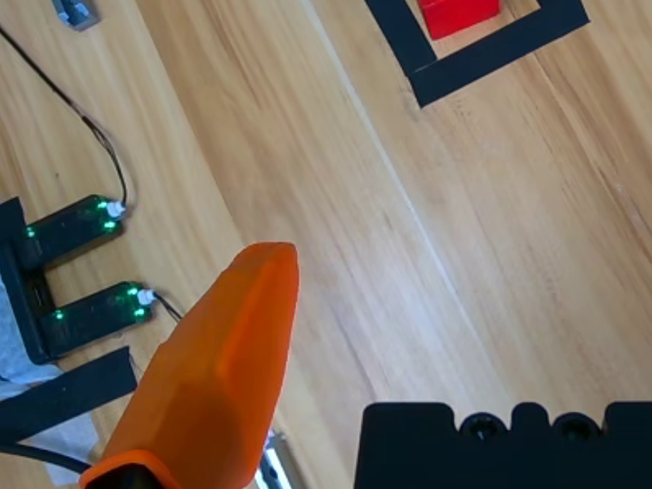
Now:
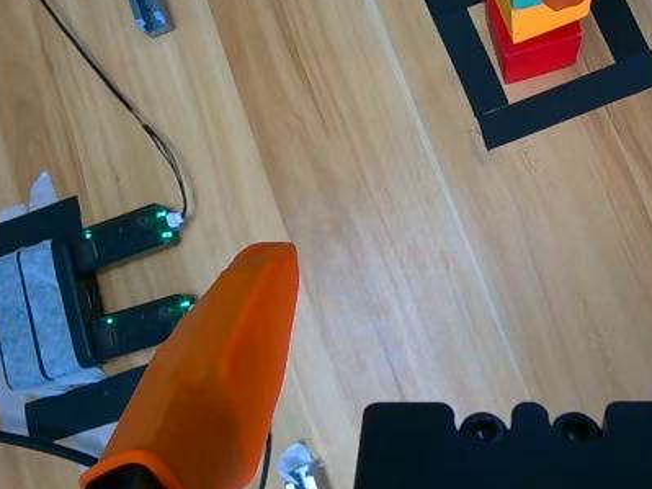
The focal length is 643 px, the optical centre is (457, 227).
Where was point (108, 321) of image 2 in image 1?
[58, 316]
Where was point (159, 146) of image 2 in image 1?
[98, 137]
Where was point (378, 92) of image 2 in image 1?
[307, 62]
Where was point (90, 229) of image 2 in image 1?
[32, 227]
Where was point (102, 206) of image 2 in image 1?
[43, 204]
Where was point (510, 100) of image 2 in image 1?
[439, 56]
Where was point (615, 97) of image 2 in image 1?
[543, 42]
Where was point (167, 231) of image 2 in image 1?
[109, 221]
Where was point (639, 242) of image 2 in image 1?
[579, 183]
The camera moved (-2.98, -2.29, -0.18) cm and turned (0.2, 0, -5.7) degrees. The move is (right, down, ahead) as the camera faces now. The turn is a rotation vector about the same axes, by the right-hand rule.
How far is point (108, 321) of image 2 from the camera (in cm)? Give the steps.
In image 1: (58, 316)
Lens distortion: small
Without the rotation = (58, 316) rotated by (-0.2, 0, 5.7) degrees = (51, 278)
Shift in x = 51 - 108 = -57 px
Pixels from centre = 51 - 457 = -406 px
Depth = (focal length × move right - pixels from centre × move ahead) / shift = (643 × (-2.98) - (-406) × (-0.18)) / (-57) = (-1916.14 - 73.08) / (-57) = -1989.22 / (-57) = 34.9 cm
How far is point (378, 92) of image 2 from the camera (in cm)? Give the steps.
In image 1: (307, 62)
Lens distortion: small
Without the rotation = (307, 62) rotated by (-0.2, 0, 5.7) degrees = (324, 50)
Shift in x = 324 - 378 = -54 px
Pixels from centre = 324 - 457 = -133 px
Depth = (focal length × move right - pixels from centre × move ahead) / shift = (643 × (-2.98) - (-133) × (-0.18)) / (-54) = (-1916.14 - 23.94) / (-54) = -1940.08 / (-54) = 35.9 cm
